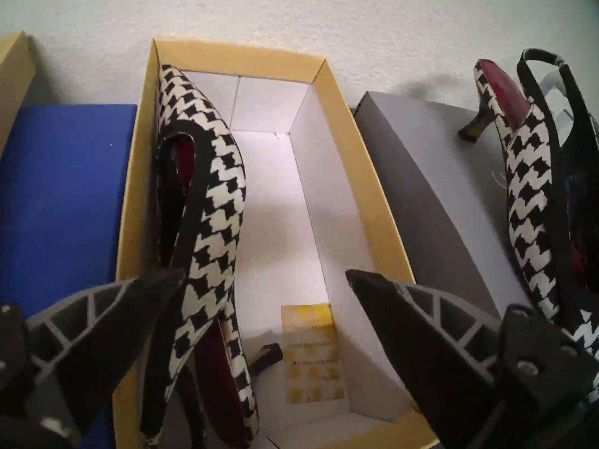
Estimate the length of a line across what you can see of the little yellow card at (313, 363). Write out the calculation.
Physical span ≈ 7.1 cm
Opposite edges: (309, 305), (316, 402)
Span in the image = √((316 - 309)² + (402 - 305)²) = 97 px
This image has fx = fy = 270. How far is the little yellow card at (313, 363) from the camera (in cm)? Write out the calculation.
Distance from the camera = focal length × physical span / span in the image = 270 × 7.1 / 97 = 19.8 cm
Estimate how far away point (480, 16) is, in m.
0.205
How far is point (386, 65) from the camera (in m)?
0.250
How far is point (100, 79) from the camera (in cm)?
21.6
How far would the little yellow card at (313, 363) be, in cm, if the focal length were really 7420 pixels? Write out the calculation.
Distance from the camera = focal length × physical span / span in the image = 7420 × 7.1 / 97 = 543.1 cm
